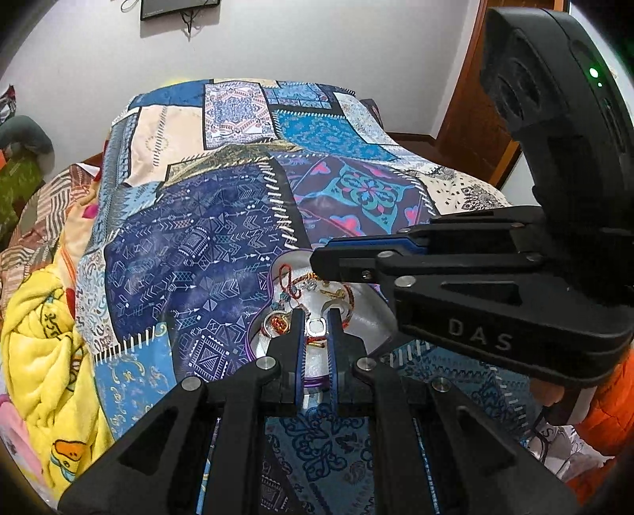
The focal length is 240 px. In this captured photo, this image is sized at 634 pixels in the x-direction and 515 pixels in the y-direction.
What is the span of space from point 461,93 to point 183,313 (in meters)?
2.281

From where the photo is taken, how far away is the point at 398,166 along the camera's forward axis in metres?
0.407

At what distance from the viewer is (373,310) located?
16.3 cm

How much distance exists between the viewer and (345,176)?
0.287 meters

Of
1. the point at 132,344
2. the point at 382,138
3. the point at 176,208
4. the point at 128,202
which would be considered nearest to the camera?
the point at 132,344

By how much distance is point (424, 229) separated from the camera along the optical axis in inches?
4.73

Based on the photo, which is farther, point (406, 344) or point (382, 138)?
point (382, 138)

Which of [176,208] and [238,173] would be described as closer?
[176,208]

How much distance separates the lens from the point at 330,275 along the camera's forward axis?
0.135 meters

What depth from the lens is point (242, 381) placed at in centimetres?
6.9

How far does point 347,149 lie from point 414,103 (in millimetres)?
1659

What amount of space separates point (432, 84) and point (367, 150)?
5.645 ft

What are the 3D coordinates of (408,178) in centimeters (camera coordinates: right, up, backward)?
(13.0, 11.0, -32.3)

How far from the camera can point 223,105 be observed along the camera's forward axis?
50.8 centimetres

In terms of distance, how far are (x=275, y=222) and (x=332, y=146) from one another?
34.4 cm

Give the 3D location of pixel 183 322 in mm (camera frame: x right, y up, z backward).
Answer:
(-101, -51, -159)

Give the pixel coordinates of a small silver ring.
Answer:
[316, 327]

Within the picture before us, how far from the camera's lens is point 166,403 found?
2.11 inches

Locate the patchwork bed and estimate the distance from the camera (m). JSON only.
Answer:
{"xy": [198, 246], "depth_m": 0.197}
